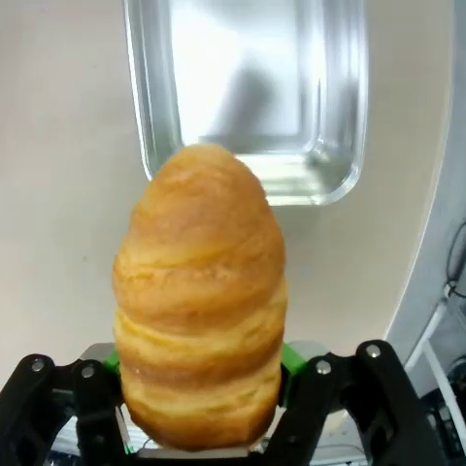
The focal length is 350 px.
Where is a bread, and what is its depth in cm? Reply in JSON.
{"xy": [200, 286], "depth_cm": 8.7}
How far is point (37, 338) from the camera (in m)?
0.336
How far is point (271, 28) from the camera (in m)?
0.190
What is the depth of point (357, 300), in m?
0.254
